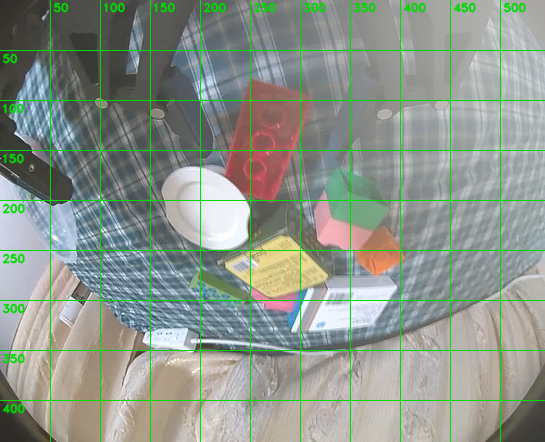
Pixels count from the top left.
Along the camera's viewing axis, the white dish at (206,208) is 0.13 m out.
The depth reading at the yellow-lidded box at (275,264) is 0.14 m.
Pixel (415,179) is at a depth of 0.12 m.
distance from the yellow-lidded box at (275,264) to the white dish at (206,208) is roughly 0.06 m
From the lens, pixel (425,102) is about 0.06 m away.
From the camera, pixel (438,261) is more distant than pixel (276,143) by 0.08 m.
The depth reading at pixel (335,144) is 0.10 m.
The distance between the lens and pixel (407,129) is 0.11 m.
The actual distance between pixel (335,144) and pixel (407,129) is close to 0.06 m.
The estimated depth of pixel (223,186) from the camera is 0.12 m.
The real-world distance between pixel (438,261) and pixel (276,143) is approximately 0.22 m.
